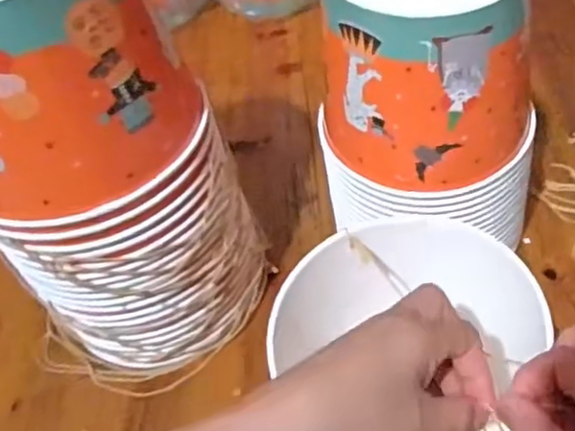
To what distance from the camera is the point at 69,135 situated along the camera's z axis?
0.390 m

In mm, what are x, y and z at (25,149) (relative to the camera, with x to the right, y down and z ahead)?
(-142, -38, 389)

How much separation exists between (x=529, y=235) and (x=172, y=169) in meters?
0.327

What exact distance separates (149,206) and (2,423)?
0.770 ft

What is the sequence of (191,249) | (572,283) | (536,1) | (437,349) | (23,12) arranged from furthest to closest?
(536,1) → (572,283) → (191,249) → (23,12) → (437,349)

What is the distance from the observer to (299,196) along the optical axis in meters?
0.638

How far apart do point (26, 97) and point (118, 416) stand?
0.263m

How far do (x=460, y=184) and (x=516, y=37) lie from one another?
0.352 ft

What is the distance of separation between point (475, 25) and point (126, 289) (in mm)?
294

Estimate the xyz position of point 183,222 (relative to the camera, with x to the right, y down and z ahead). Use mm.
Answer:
(-68, 4, 457)

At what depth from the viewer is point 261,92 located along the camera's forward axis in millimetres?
777

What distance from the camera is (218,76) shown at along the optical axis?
2.696 feet

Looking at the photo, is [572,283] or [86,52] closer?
[86,52]

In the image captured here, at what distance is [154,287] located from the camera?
1.567 ft

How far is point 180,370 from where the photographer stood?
21.24 inches

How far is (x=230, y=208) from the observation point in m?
0.497

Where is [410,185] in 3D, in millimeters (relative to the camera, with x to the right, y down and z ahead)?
(86, -21, 437)

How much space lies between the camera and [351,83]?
0.399 meters

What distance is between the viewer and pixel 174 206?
0.450 metres

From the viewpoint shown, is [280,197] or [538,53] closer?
[280,197]

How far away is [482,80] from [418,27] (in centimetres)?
5.8

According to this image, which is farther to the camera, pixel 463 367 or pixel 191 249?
pixel 191 249

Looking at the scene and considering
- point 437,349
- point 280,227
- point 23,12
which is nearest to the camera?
point 437,349
